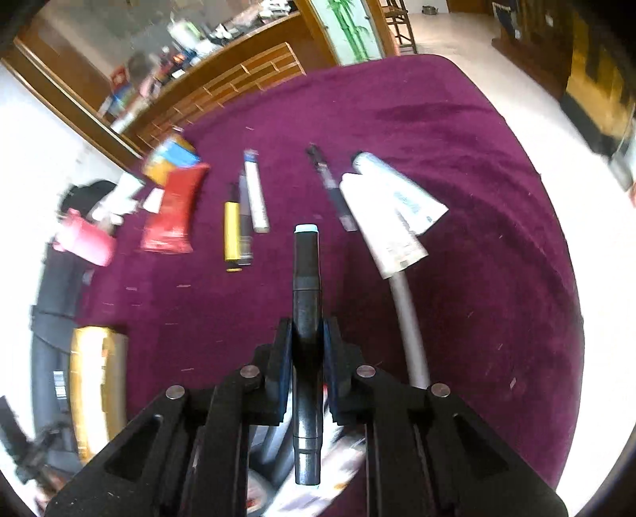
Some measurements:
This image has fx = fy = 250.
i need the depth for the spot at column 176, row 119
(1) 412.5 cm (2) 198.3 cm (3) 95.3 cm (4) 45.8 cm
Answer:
3
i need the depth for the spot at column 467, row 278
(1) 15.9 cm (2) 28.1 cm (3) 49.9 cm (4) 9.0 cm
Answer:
1
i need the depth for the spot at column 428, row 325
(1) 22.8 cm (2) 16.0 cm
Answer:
2
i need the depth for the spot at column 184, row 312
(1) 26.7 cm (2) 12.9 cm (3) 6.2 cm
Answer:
1
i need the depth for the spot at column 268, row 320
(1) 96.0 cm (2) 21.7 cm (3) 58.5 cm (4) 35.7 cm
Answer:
2
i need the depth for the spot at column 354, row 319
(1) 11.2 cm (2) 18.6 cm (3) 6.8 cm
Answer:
2
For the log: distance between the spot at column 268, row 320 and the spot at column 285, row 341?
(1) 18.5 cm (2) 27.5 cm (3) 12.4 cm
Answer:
3
